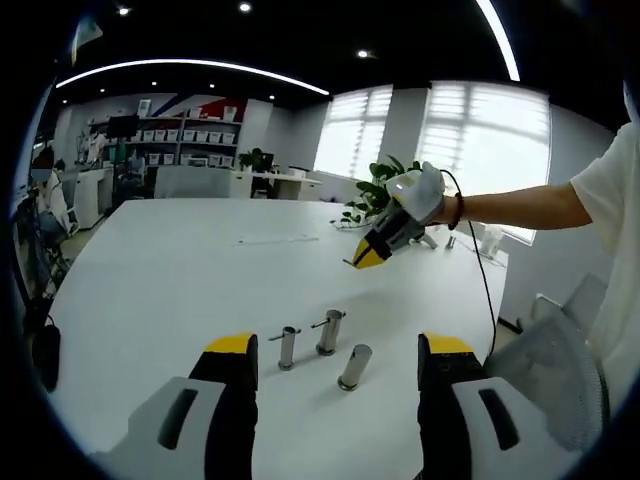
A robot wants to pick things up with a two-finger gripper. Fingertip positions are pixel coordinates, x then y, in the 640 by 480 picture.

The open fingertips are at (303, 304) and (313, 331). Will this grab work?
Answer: No

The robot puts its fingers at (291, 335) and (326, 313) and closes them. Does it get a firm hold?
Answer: No

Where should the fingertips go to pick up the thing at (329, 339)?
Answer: [[305, 330], [350, 332]]

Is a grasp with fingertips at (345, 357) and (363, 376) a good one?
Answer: Yes

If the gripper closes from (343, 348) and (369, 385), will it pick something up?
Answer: Yes

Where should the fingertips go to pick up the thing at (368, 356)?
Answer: [[338, 360], [371, 374]]

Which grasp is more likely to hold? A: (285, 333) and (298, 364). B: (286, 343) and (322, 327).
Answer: A

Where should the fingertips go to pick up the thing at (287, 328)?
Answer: [[270, 336], [302, 362]]

